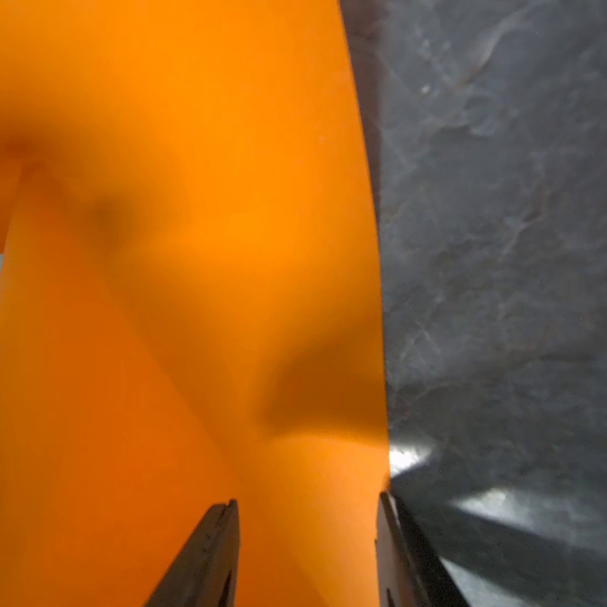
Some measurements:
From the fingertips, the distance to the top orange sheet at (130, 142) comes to 9.9 cm.
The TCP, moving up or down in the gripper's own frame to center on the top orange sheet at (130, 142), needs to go 8.4 cm up.
